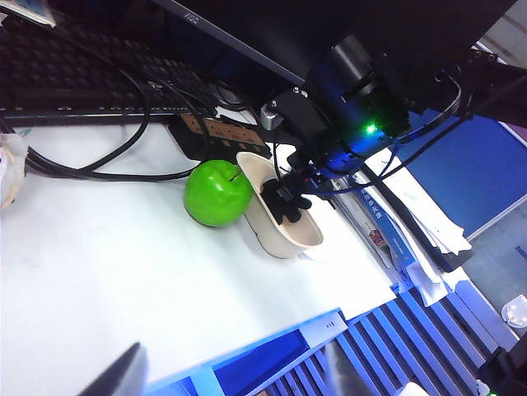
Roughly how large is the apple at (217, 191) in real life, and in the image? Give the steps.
Real size ≈ 8.1 cm
Opposite edges: (192, 217), (239, 170)
Size in pixels = √((239 − 192)² + (217 − 170)²) = 66 px
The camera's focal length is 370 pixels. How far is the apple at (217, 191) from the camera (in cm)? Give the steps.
Depth = focal length × real size ÷ size in pixels = 370 × 8.1 ÷ 66 = 45.4 cm
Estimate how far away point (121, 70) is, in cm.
49.0
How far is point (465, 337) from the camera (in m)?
0.926
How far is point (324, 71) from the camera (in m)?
0.372
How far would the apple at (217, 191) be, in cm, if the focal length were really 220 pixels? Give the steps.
Depth = focal length × real size ÷ size in pixels = 220 × 8.1 ÷ 66 = 27.0 cm
